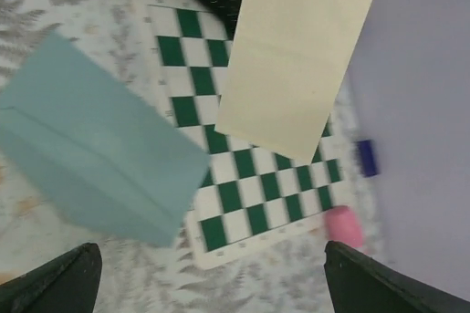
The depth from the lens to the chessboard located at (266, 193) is 53.3 cm.
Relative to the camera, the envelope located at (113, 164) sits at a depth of 40.6 cm.
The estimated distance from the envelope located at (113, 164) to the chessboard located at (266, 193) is 21.8 cm.
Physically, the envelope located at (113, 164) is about 21.7 cm in length.
